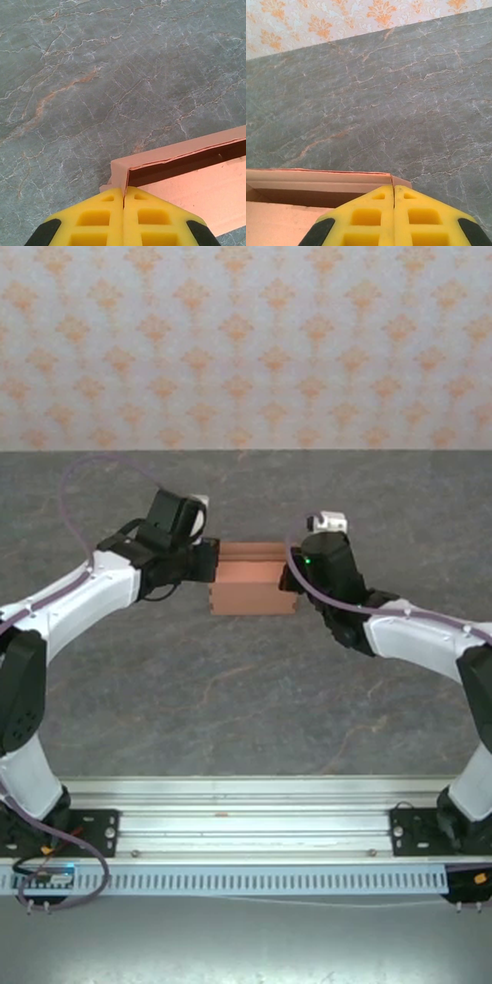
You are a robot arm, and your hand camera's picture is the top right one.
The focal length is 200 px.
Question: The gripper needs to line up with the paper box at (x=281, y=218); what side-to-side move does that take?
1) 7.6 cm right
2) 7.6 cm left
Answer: 2)

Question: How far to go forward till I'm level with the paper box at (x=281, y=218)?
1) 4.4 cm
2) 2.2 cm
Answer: 2)

